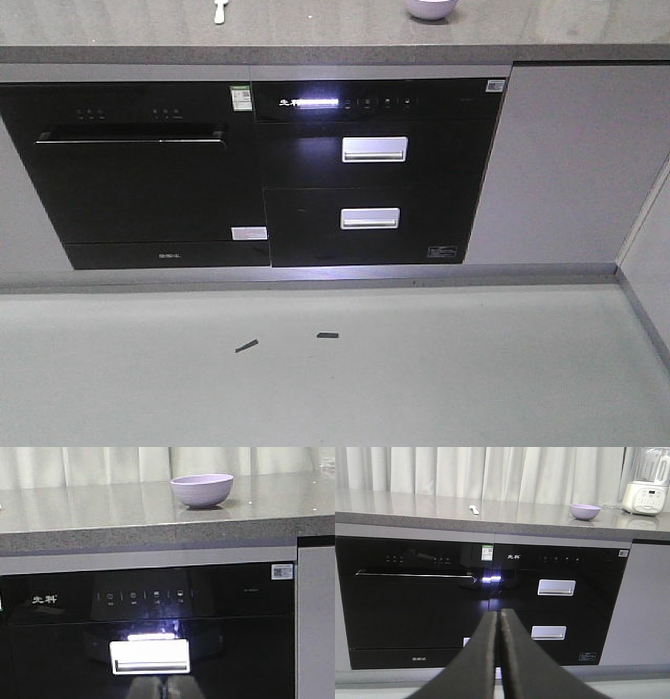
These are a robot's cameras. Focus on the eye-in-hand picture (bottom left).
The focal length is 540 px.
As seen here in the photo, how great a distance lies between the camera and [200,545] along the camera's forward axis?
1021 mm

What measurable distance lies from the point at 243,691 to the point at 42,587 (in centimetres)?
45.9

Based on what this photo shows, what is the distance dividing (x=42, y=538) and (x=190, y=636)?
34.8 centimetres

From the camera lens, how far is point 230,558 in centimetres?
102.8

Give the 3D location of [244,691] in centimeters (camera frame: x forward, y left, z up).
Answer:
(111.3, -15.9, -24.4)

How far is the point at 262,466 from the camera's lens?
62.65 inches

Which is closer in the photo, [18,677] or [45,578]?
[45,578]

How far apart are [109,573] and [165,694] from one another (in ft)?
3.030

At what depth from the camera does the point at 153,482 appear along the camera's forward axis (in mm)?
1570

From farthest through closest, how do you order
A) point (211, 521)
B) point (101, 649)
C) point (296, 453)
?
point (296, 453), point (101, 649), point (211, 521)

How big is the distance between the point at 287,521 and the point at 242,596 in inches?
6.78

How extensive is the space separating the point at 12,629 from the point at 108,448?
703 mm

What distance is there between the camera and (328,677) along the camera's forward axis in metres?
1.085

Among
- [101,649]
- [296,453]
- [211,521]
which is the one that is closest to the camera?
[211,521]

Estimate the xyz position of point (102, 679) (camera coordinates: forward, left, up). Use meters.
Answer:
(1.093, 0.133, -0.218)

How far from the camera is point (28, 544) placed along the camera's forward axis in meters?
1.006

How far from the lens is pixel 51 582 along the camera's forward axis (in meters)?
1.042

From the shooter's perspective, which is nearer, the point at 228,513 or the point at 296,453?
the point at 228,513

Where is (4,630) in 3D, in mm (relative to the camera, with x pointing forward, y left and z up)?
(1080, 327, -117)

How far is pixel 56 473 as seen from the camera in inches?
63.93

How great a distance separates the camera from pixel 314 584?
102.7 centimetres

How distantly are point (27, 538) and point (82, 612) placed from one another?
0.582ft

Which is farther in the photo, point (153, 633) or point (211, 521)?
point (153, 633)
